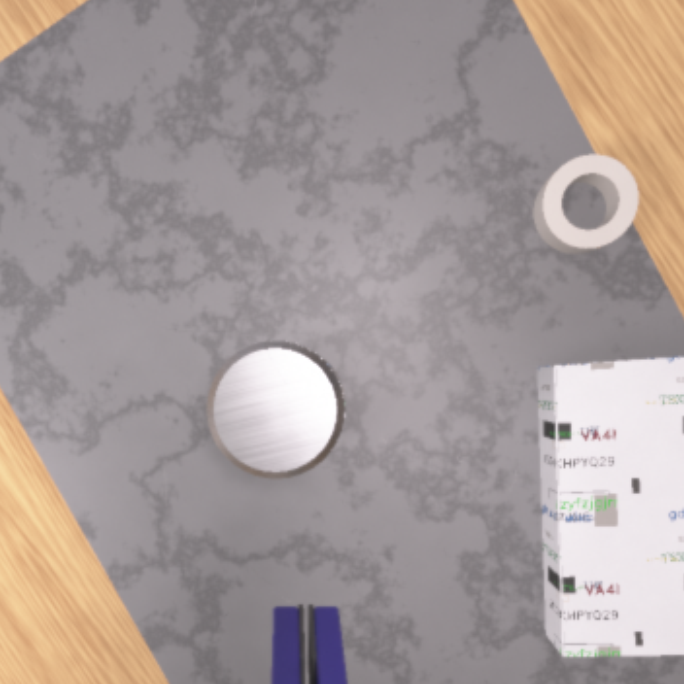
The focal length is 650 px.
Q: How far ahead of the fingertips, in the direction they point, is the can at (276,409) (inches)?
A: 7.4 inches
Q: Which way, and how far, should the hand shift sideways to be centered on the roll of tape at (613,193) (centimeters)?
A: Right by 18.7 centimeters
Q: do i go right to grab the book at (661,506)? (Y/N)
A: Y
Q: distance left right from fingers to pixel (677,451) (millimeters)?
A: Right by 219 millimeters
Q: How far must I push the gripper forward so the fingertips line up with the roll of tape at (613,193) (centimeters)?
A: 31.1 centimeters
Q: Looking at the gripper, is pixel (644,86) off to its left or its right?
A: Right
